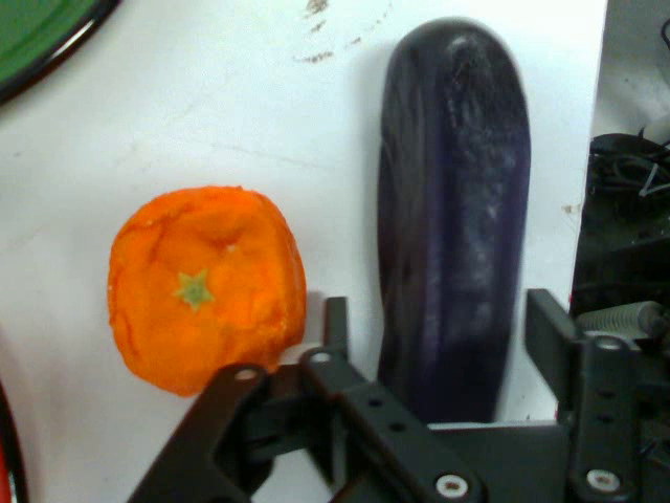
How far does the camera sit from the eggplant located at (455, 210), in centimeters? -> It's about 16.6 centimeters away.
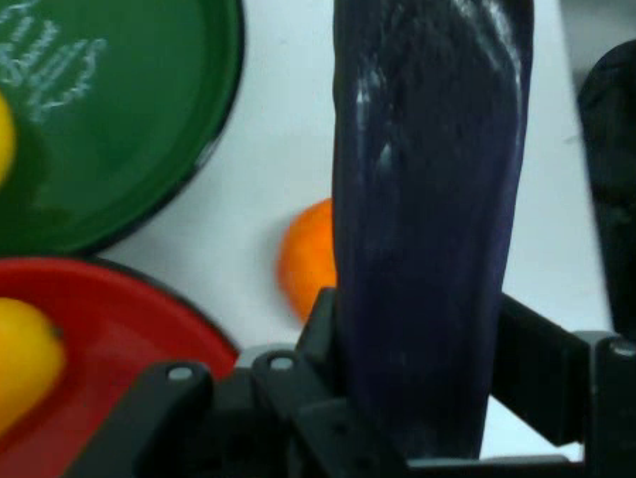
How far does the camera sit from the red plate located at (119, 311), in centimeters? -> It's about 36.9 centimeters away.
